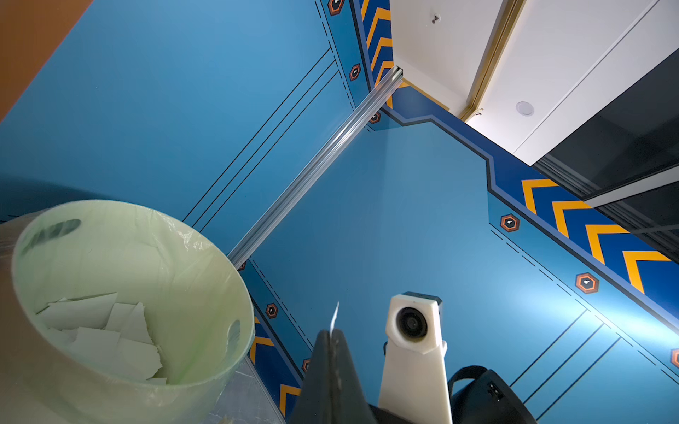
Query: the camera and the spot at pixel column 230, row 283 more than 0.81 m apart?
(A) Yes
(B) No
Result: B
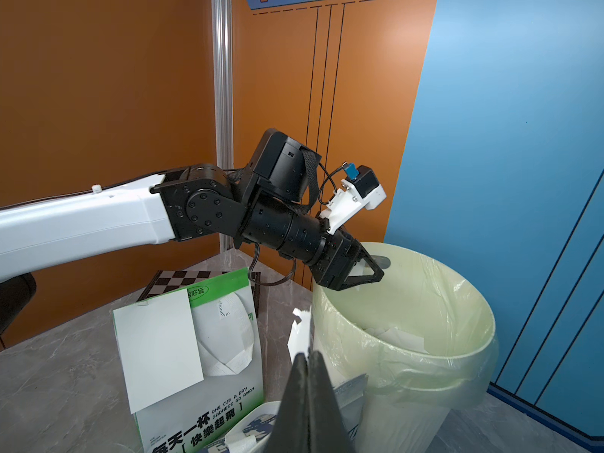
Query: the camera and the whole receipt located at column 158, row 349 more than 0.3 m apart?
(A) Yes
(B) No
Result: A
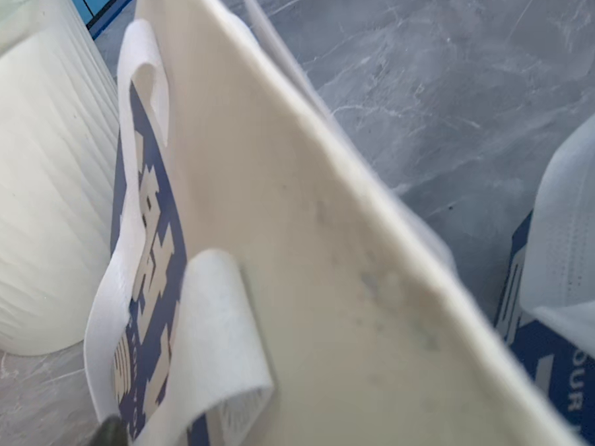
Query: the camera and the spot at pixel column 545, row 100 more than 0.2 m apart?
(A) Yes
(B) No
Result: A
